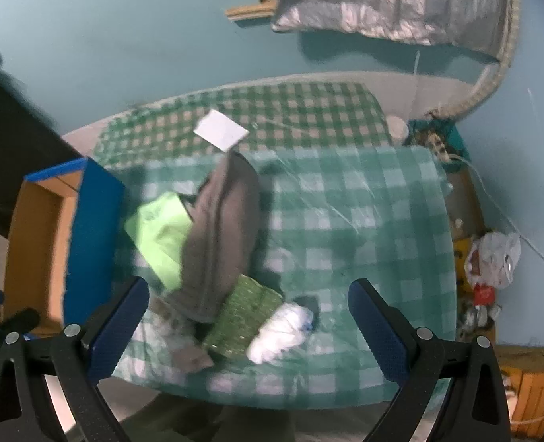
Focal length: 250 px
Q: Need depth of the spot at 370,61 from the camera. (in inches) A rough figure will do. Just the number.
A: 29
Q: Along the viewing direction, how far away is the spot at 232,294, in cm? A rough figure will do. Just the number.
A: 27
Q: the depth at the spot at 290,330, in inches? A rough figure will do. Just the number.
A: 10
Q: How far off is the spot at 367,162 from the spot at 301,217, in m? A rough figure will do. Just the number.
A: 0.14
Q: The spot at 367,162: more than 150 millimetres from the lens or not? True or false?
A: True
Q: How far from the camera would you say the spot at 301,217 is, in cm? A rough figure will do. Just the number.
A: 35
